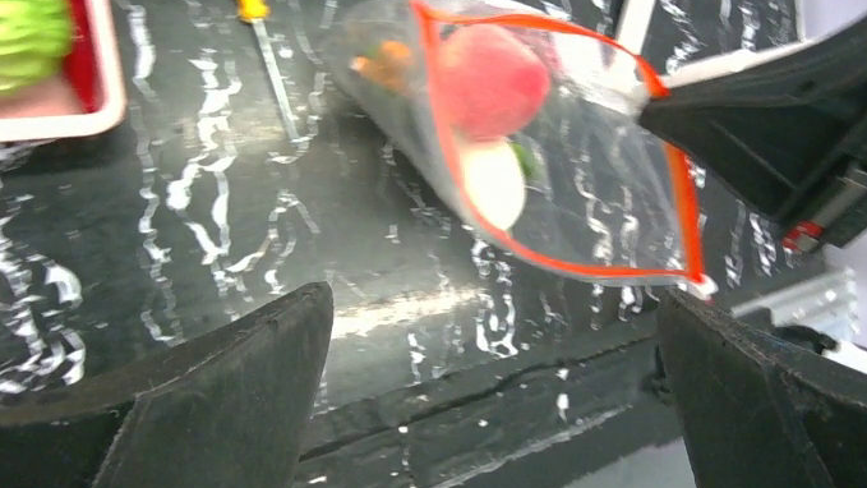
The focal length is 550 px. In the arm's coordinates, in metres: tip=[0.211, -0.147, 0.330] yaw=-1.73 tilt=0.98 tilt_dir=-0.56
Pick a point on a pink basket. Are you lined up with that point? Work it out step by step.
Pink basket: pixel (91, 51)
Going straight down, the gripper lands at: (289, 253)
Offset right in the image ≈ -0.119 m
Offset up in the image ≈ 0.120 m
Image right, in the arm's axes = (cos(yaw), sin(yaw)) = (cos(-1.73), sin(-1.73)) = (-0.159, -0.987)
Image up, in the arm's axes = (-sin(yaw), cos(yaw)) = (0.987, -0.159)
Move = offset right × image right + offset up × image up = -0.119 × (-0.159, -0.987) + 0.120 × (0.987, -0.159) = (0.137, 0.098) m
New position = tip + move = (0.211, -0.147) + (0.137, 0.098) = (0.348, -0.049) m
Distance to move = √(0.137² + 0.098²) = 0.168 m
Lined up (within 0.02 m)? 0.168 ≥ 0.02, so no
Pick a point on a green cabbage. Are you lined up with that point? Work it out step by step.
Green cabbage: pixel (8, 13)
Going straight down, the gripper lands at: (289, 253)
Offset right in the image ≈ -0.150 m
Offset up in the image ≈ 0.127 m
Image right, in the arm's axes = (cos(yaw), sin(yaw)) = (cos(-1.73), sin(-1.73)) = (-0.159, -0.987)
Image up, in the arm's axes = (-sin(yaw), cos(yaw)) = (0.987, -0.159)
Move = offset right × image right + offset up × image up = -0.150 × (-0.159, -0.987) + 0.127 × (0.987, -0.159) = (0.149, 0.128) m
New position = tip + move = (0.211, -0.147) + (0.149, 0.128) = (0.360, -0.019) m
Distance to move = √(0.149² + 0.128²) = 0.196 m
Lined up (within 0.02 m)? 0.196 ≥ 0.02, so no
